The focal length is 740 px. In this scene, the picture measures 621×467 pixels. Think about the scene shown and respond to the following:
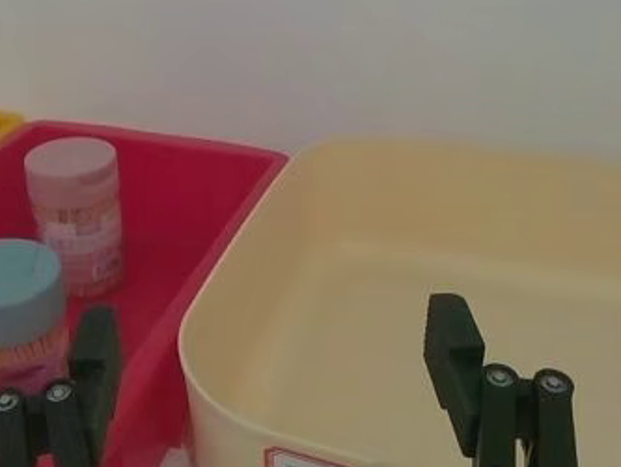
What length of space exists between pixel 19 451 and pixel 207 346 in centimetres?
16.6

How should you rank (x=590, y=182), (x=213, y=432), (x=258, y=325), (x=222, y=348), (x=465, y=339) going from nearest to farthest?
(x=465, y=339)
(x=213, y=432)
(x=222, y=348)
(x=258, y=325)
(x=590, y=182)

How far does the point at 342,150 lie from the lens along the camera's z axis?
0.45m

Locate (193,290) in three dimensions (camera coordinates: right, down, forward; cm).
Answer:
(-5.0, 2.3, 30.8)

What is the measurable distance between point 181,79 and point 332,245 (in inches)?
7.04

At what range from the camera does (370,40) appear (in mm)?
482

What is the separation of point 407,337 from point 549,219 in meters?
0.12

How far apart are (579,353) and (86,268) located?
0.27 m

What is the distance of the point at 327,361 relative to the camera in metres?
0.39

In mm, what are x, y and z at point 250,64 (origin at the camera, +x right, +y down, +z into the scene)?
(-43, -121, 515)

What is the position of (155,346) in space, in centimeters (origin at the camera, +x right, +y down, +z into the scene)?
(-5.9, 4.2, 27.8)

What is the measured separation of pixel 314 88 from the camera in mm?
512

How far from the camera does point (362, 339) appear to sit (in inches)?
16.07

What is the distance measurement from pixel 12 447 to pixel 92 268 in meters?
0.27

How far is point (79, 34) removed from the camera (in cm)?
53.9

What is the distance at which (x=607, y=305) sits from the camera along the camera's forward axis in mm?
445

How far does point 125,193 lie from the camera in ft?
1.51

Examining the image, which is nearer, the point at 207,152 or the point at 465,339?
the point at 465,339

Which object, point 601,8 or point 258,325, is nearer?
point 258,325

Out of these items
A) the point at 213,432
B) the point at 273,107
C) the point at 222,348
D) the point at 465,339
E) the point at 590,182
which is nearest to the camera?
the point at 465,339

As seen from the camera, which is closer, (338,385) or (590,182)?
(338,385)

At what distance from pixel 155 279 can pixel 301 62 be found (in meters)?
0.18

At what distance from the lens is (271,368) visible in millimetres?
382
